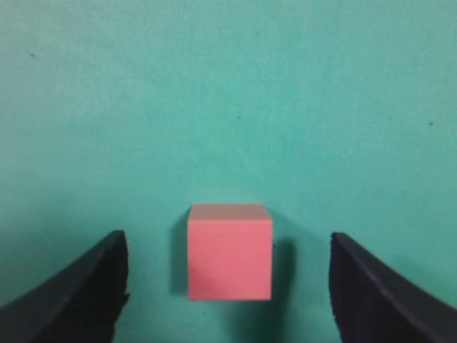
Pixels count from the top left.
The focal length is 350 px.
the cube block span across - 34 mm
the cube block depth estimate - 141 mm
